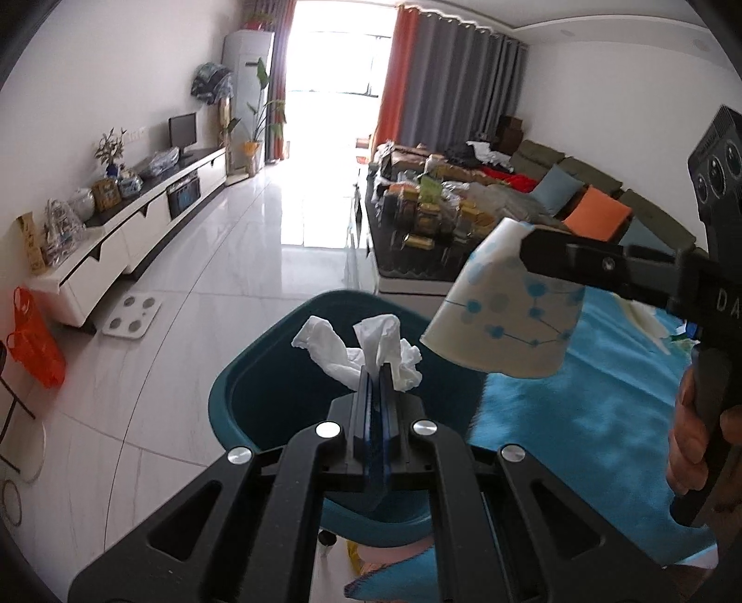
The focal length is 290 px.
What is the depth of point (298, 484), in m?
0.053
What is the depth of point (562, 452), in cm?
10.5
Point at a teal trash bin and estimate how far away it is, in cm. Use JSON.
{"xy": [259, 377], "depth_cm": 19.5}
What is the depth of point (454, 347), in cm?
12.4
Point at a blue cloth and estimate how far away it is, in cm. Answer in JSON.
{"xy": [596, 421], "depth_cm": 11.4}
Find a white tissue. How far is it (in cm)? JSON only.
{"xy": [377, 333], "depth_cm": 12.2}
